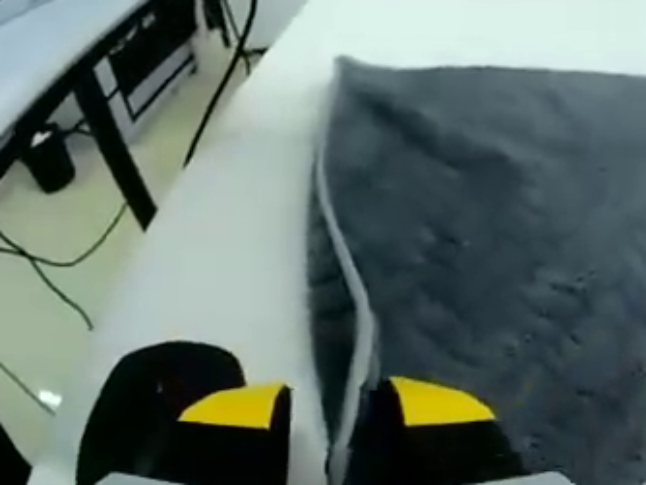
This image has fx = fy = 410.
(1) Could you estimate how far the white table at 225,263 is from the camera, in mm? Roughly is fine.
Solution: 194 millimetres.
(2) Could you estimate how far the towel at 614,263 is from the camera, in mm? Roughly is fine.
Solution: 155 millimetres.
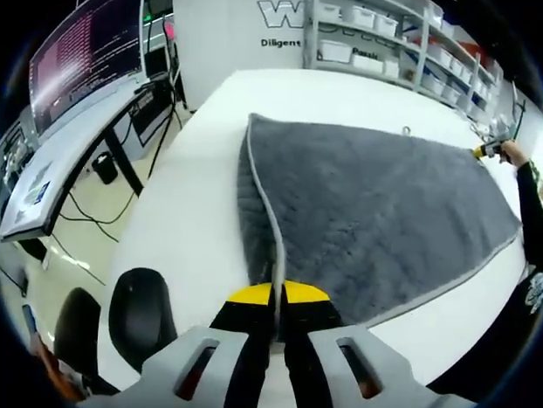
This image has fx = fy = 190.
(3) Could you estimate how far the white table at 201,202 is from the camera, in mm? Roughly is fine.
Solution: 195 millimetres.
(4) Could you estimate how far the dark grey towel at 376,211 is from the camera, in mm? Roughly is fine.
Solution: 165 millimetres.
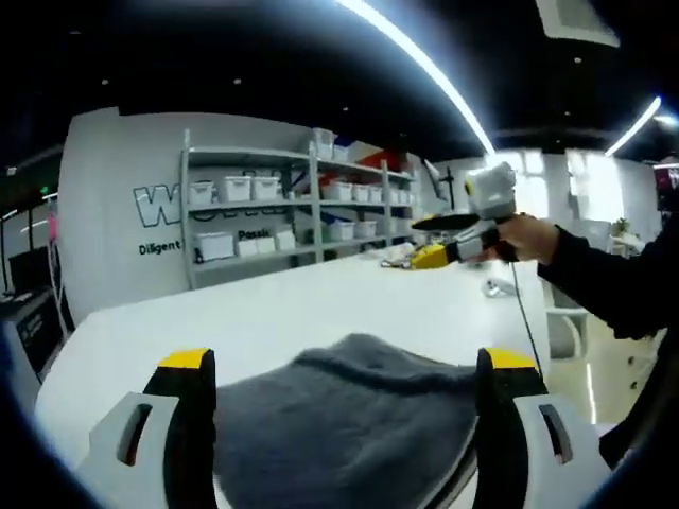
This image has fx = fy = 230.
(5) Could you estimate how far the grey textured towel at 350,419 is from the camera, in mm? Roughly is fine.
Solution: 227 millimetres.
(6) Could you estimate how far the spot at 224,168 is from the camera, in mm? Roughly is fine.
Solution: 2325 millimetres.
